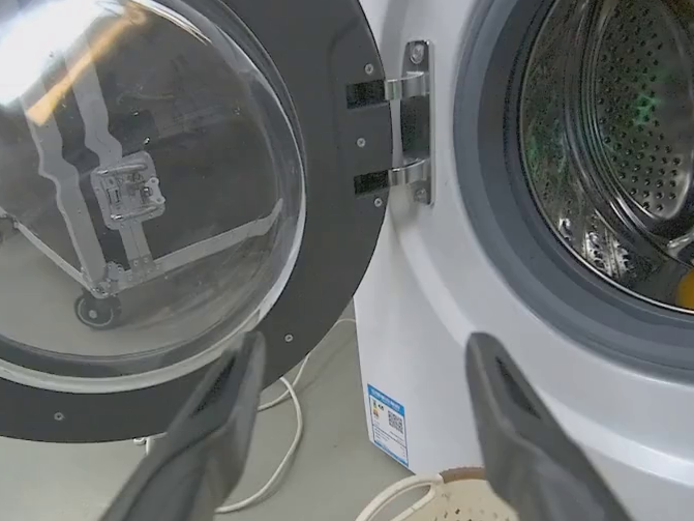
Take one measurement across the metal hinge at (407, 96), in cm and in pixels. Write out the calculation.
Real size: about 12.1 cm
Endpoints: (407, 44), (408, 188)
Apparent size = sqrt((408 - 407)^2 + (188 - 44)^2) = 144 px
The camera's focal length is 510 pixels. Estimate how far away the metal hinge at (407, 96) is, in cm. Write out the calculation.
Depth = focal length * real size / apparent size = 510 * 12.1 / 144 = 42.9 cm
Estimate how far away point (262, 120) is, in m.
0.35
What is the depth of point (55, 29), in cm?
30.1
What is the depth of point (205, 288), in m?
0.38
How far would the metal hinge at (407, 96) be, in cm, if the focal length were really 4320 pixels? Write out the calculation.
Depth = focal length * real size / apparent size = 4320 * 12.1 / 144 = 363.0 cm
